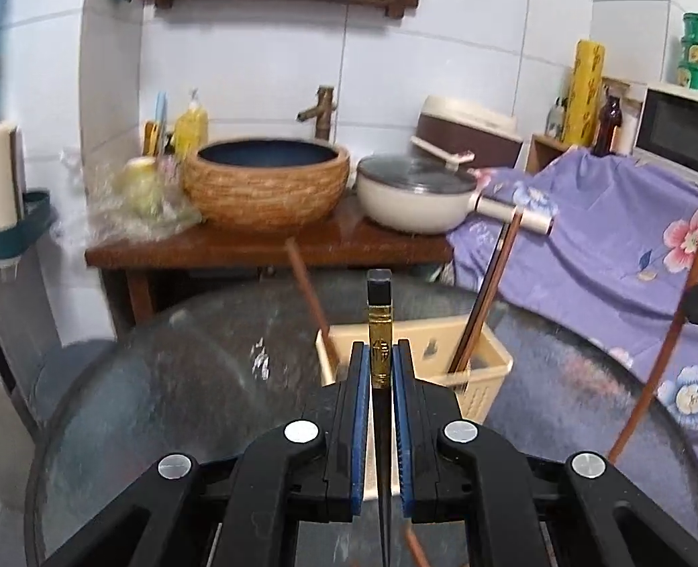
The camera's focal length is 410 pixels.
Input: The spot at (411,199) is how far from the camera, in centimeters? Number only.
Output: 82.9
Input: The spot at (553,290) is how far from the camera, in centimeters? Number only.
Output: 82.3
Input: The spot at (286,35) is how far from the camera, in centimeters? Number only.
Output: 99.1
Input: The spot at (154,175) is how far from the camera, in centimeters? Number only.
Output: 85.4
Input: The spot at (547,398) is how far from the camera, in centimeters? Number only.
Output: 47.6
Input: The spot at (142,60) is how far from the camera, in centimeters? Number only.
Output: 93.8
